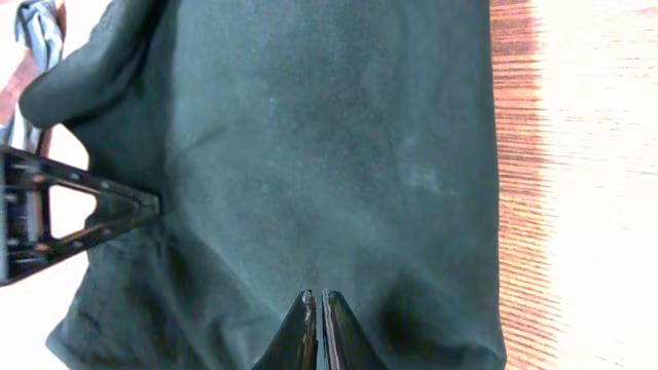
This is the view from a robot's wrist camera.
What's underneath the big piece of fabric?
A wood-grain surface
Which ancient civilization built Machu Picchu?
Machu Picchu was built by the Inca.
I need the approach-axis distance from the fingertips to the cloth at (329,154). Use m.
0.08 m.
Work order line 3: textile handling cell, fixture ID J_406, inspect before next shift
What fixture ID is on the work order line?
The fixture ID is J_406.
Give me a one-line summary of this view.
A wrist or gripper camera looks down at a dark green-grey piece of fabric on a wood-grain surface, with black gripper parts at the left and bottom edges.
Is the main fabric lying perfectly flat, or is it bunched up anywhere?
It's mostly spread out, but it's bunched up on the left side.
